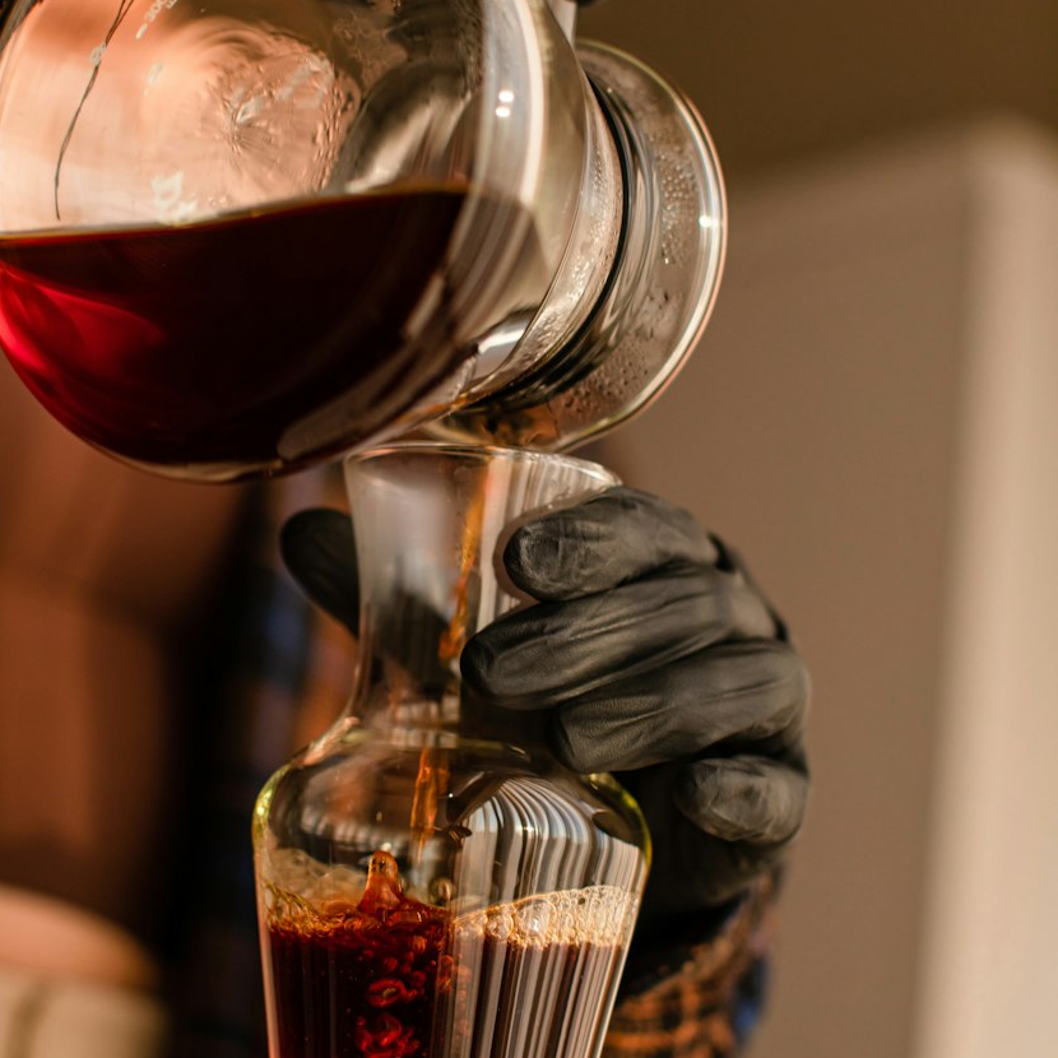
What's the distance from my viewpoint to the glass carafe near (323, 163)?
It's 43.2 cm away.

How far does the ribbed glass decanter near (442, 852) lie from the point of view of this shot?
48.3 cm or so.

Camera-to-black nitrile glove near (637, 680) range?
The depth is 53.8 cm.

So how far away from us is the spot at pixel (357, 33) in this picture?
The spot at pixel (357, 33) sits about 43.6 cm away.

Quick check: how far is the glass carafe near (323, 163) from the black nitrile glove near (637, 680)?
approx 15.1 cm

